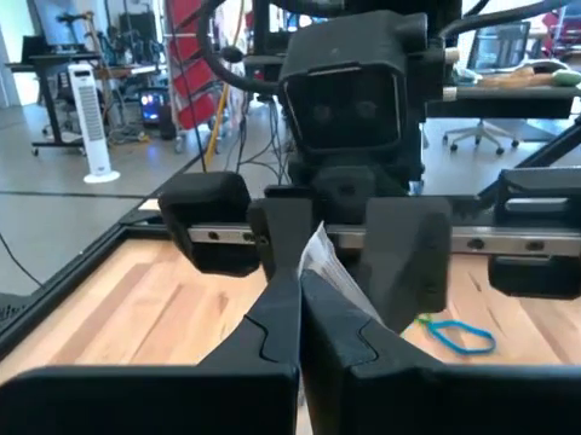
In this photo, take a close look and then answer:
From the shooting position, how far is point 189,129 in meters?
4.021

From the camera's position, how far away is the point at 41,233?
7.780 ft

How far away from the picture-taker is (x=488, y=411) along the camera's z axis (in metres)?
0.037

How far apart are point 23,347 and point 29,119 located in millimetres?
5577

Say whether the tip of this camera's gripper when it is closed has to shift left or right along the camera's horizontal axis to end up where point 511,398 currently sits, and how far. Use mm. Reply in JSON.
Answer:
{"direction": "right", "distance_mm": 18}

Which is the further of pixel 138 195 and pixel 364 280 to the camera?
pixel 138 195

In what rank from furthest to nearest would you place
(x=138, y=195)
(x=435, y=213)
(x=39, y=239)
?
(x=138, y=195)
(x=39, y=239)
(x=435, y=213)

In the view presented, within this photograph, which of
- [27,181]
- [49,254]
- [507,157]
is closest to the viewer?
[49,254]

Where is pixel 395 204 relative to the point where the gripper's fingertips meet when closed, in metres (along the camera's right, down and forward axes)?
(0.037, -0.025, 0.042)

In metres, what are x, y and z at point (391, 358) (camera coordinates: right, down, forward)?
(0.015, 0.022, 0.061)

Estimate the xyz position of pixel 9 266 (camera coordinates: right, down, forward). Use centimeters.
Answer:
(-152.5, 26.6, 200.0)

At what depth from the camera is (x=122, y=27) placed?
169.56 inches

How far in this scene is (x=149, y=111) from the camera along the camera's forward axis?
448.9 cm

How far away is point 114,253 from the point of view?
619 millimetres

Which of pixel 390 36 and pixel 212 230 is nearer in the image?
pixel 390 36

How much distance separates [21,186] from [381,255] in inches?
149.78

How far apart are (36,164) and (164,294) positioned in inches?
160.09

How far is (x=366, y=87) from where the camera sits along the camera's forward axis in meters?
0.158

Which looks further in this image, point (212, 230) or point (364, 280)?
point (212, 230)

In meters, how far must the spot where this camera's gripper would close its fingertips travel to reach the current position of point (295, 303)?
0.029

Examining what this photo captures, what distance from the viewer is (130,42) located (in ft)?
14.350

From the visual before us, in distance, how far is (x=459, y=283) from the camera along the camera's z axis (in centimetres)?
54.4

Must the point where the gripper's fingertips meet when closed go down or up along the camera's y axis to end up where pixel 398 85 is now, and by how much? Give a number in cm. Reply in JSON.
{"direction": "up", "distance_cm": 7.2}

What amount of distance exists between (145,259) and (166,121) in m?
4.104

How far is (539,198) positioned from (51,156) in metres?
4.755

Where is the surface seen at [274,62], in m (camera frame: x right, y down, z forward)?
(-0.041, -0.377, 0.951)

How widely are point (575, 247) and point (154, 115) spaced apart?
15.749 ft
